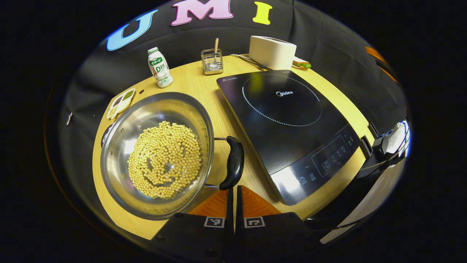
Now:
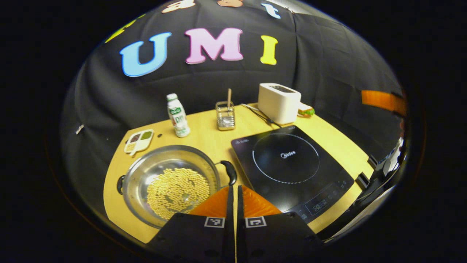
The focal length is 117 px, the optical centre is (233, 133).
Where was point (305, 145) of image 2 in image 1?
[303, 88]
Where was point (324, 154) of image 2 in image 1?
[325, 101]
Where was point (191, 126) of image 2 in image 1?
[174, 75]
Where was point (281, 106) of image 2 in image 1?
[275, 53]
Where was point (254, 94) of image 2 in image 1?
[245, 47]
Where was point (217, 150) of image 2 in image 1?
[203, 93]
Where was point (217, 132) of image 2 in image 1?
[203, 77]
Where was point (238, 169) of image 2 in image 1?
[226, 111]
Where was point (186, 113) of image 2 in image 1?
[170, 65]
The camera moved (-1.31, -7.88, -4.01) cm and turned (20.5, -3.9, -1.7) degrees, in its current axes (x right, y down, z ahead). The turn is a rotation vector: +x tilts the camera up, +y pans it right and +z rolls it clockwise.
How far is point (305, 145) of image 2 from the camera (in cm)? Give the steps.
In image 1: (303, 88)
Lens distortion: too large to triangulate
Depth by eye ≈ 30.7 cm
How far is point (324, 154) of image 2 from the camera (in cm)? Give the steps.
In image 1: (325, 101)
Lens distortion: too large to triangulate
Depth by eye ≈ 25.8 cm
